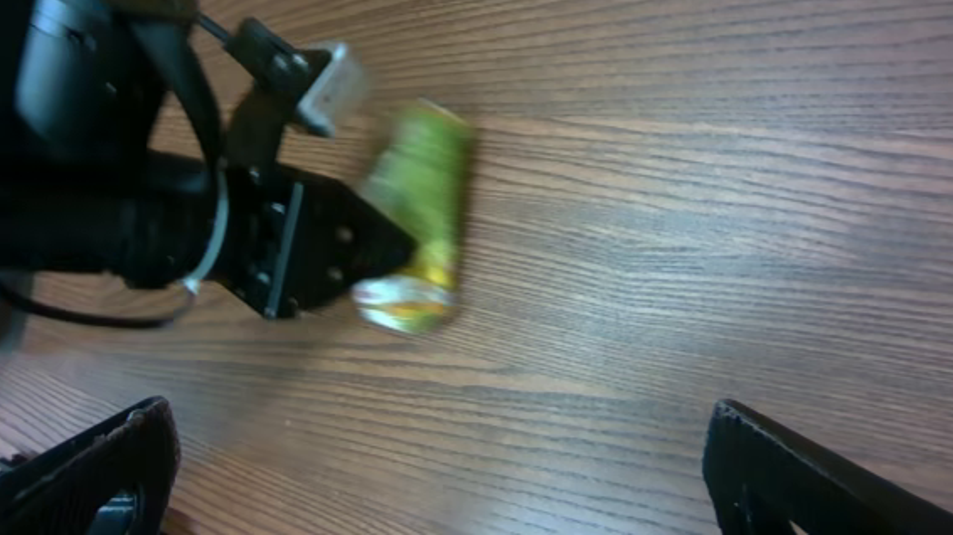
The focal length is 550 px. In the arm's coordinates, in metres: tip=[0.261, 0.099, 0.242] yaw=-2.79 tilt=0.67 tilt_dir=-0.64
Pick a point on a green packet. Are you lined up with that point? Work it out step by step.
Green packet: at (415, 189)
Where the gripper would land if it went straight down: (608, 334)
Offset right in the picture ≈ -0.113 m
Offset up in the picture ≈ 0.089 m
Picture right, in the arm's axes = (cos(yaw), sin(yaw)) = (cos(-2.79), sin(-2.79)) = (-0.939, -0.344)
Picture up, in the arm's axes = (-sin(yaw), cos(yaw)) = (0.344, -0.939)
Move = offset right · picture right + offset up · picture up = -0.113 · (-0.939, -0.344) + 0.089 · (0.344, -0.939) = (0.137, -0.045) m
New position = tip + move = (0.261, 0.099) + (0.137, -0.045) = (0.398, 0.054) m
Distance to move = √(0.137² + (-0.045)²) = 0.144 m
Lined up (within 0.02 m)? 0.144 ≥ 0.02, so no
